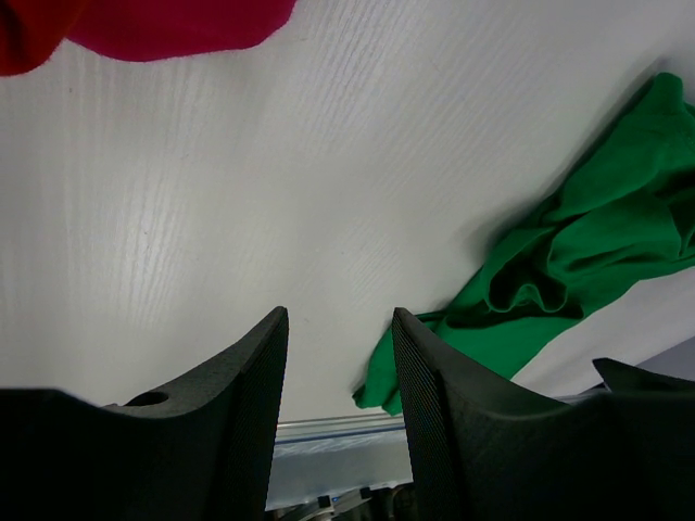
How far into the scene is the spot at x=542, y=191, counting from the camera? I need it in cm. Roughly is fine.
25 cm.
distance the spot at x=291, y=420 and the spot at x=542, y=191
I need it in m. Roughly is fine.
0.37 m.
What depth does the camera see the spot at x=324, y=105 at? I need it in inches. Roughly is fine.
7 in.
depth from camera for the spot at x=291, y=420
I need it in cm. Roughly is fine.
49 cm.
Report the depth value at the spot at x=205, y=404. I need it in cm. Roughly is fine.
7 cm.
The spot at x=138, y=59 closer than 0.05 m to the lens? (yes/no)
No.
